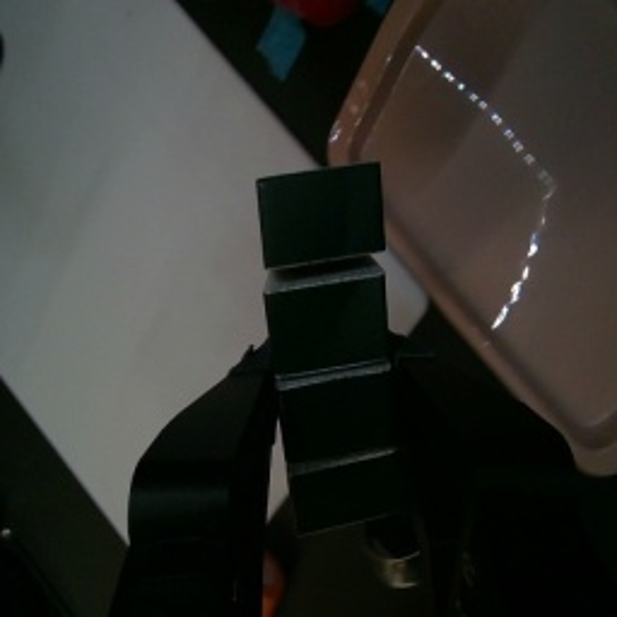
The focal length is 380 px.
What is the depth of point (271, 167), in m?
0.255
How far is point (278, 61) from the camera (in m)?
0.248
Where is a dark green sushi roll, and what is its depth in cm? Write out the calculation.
Pixel: (328, 242)
Endpoints: (261, 224), (382, 208)
Span in the image = sqrt((382 - 261)^2 + (224 - 208)^2) = 122 px
Physical span ≈ 3.4 cm
Depth = focal length * physical span / span in the image = 380 * 3.4 / 122 = 10.6 cm
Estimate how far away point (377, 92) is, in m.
0.229
